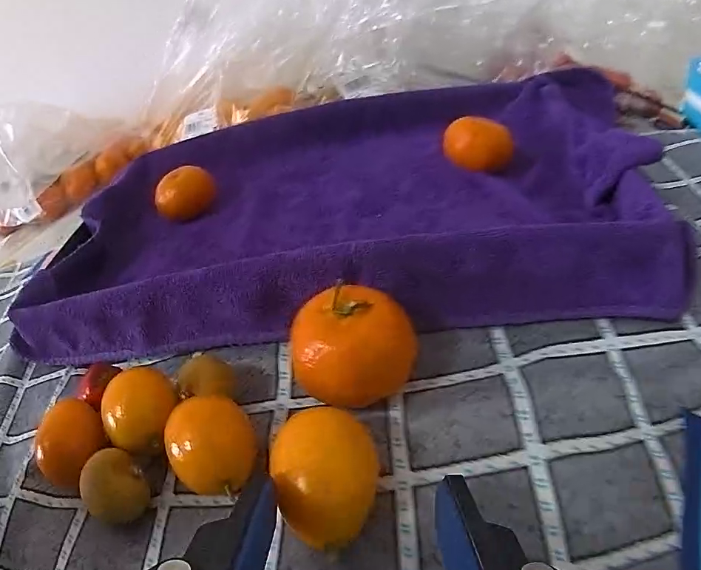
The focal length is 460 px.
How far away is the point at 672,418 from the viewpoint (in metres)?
0.120

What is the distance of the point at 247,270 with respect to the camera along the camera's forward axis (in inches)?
6.76

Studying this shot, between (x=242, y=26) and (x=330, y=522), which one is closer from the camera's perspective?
(x=330, y=522)

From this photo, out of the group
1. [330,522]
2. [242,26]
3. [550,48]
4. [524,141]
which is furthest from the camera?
[242,26]

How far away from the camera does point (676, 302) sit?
5.74 inches

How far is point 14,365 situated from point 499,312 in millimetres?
265

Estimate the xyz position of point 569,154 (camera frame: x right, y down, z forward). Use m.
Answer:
(0.124, -0.080, 0.235)

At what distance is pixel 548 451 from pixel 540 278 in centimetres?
6.3

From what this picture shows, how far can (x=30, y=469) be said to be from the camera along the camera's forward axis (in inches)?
6.12

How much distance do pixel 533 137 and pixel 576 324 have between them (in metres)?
0.167

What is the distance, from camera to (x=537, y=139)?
0.889ft

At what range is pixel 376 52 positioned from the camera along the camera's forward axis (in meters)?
0.342

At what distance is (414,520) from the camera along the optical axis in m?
0.116

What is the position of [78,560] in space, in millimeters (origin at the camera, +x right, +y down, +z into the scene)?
(-99, 93, 119)

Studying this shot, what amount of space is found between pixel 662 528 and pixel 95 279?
0.300 m

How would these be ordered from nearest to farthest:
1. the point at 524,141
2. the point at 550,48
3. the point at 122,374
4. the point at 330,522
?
the point at 330,522 < the point at 122,374 < the point at 524,141 < the point at 550,48

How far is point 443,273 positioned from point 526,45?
269mm

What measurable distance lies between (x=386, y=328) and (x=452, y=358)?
3.6 cm

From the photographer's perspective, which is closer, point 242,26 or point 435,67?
point 435,67

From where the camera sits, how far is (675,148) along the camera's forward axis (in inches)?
9.72

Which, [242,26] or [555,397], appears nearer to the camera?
[555,397]

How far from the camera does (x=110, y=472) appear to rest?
12.9 cm

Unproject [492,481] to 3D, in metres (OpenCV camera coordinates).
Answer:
(0.042, 0.057, 0.121)
